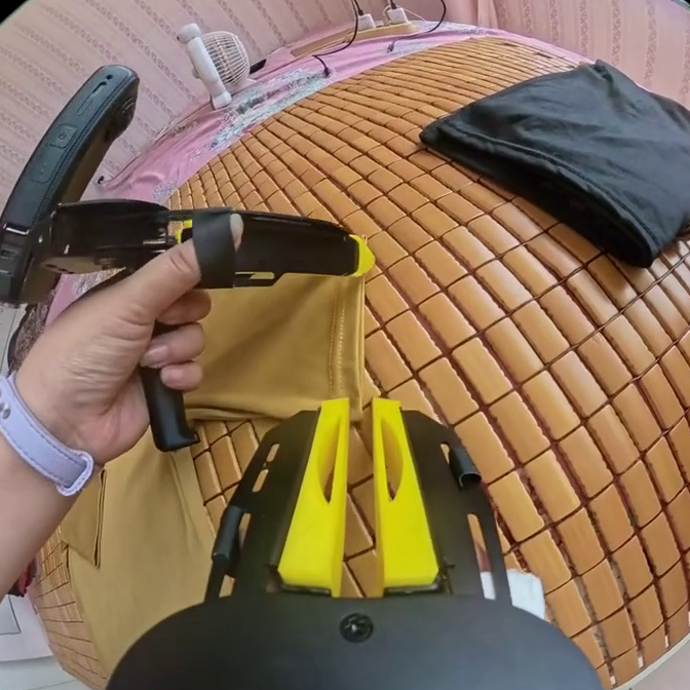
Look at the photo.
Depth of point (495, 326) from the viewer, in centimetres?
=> 14.8
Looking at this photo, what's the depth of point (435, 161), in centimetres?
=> 21.8
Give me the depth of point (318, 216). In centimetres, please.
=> 23.9
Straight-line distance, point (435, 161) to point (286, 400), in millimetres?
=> 228
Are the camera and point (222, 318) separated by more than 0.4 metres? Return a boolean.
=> False
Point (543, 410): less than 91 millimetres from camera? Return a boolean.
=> False
